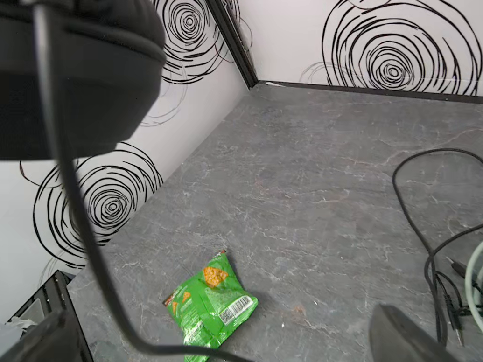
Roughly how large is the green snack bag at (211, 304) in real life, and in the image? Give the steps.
Physical size ≈ 10.6 cm
Edge pixels: (182, 330), (239, 282)
Size in the image = √((239 - 182)² + (330 - 282)²) = 75 px
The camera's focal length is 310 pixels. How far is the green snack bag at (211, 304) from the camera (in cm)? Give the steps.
Depth = focal length · physical size / size in the image = 310 · 10.6 / 75 = 43.8 cm
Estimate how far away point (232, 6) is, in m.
0.891
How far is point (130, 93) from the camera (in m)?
0.091
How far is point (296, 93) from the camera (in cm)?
80.9
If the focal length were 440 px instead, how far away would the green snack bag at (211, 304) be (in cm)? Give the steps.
Depth = focal length · physical size / size in the image = 440 · 10.6 / 75 = 62.2 cm
